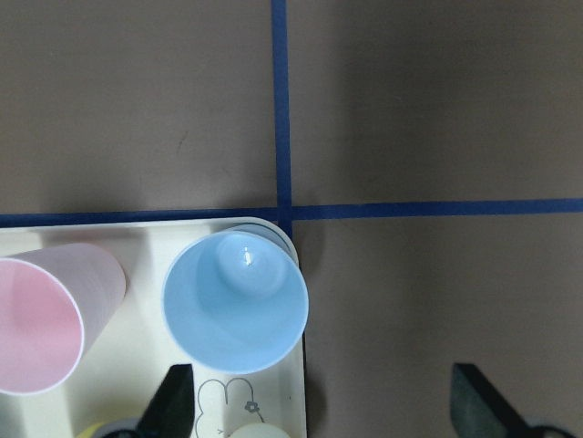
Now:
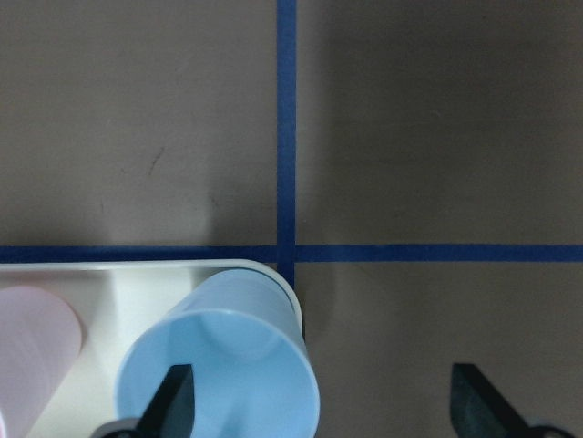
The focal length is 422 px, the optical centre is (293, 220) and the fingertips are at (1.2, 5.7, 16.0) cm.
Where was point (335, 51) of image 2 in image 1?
[317, 52]
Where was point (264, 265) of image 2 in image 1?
[268, 221]
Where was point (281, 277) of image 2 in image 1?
[281, 231]
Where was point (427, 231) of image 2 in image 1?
[396, 192]
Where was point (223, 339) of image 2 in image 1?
[237, 283]
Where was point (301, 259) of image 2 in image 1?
[296, 218]
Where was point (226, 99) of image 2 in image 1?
[235, 92]
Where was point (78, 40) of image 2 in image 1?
[122, 50]
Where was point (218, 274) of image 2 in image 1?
[232, 229]
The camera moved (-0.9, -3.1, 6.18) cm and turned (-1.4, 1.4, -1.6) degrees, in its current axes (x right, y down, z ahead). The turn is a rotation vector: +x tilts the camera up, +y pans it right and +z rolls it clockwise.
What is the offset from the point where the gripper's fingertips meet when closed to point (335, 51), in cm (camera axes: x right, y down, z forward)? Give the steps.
Match in image 1: (317, 52)
Lens distortion: small
With the camera's turn undone = (317, 52) rotated by (1.4, -1.4, 1.6) degrees = (312, 41)
Shift in x = 312 - 335 = -23 px
Pixels from centre = 312 - 293 = 19 px
Depth = (focal length * move right - pixels from centre * move ahead) / shift = (422 * (-0.9) - 19 * 6.18) / (-23) = (-379.8 - 117.42) / (-23) = -497.22 / (-23) = 21.6 cm
Right of the camera = (x - centre x) * depth / focal length = (335 - 293) * 21.6 / 422 = 2.1 cm
Down from the camera = (y - centre y) * depth / focal length = (51 - 220) * 21.6 / 422 = -8.7 cm
From the fingertips = (right, down, depth) - fingertips = (2.1, -8.7, 21.6) - (1.2, 5.7, 16.0) = (0.9, -14.4, 5.6) cm
Between the fingers? no
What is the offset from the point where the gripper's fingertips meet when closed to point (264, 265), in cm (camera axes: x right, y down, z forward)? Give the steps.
Match in image 1: (268, 221)
Lens distortion: small
With the camera's turn undone = (268, 221) rotated by (1.4, -1.4, 1.6) degrees = (258, 210)
Shift in y = 210 - 265 = -55 px
Pixels from centre = 210 - 220 = -10 px
Depth = (focal length * move down - pixels from centre * move ahead) / shift = (422 * (-3.1) - (-10) * 6.18) / (-55) = (-1308.2 - (-61.8)) / (-55) = -1246.4 / (-55) = 22.7 cm
Right of the camera = (x - centre x) * depth / focal length = (264 - 293) * 22.7 / 422 = -1.6 cm
Down from the camera = (y - centre y) * depth / focal length = (265 - 220) * 22.7 / 422 = 2.4 cm
From the fingertips = (right, down, depth) - fingertips = (-1.6, 2.4, 22.7) - (1.2, 5.7, 16.0) = (-2.8, -3.3, 6.7) cm
Between the fingers? no
